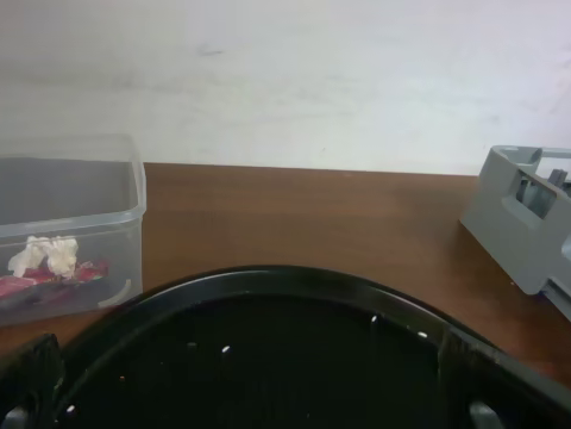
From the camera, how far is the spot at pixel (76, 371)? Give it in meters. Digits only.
0.256
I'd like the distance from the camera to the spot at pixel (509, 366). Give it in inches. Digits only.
3.0
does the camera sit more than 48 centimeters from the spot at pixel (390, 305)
no
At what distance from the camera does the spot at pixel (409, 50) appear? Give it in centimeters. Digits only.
54.5
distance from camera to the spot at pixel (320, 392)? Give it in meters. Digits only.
0.277
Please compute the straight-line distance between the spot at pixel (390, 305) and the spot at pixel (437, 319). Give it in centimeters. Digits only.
3.9
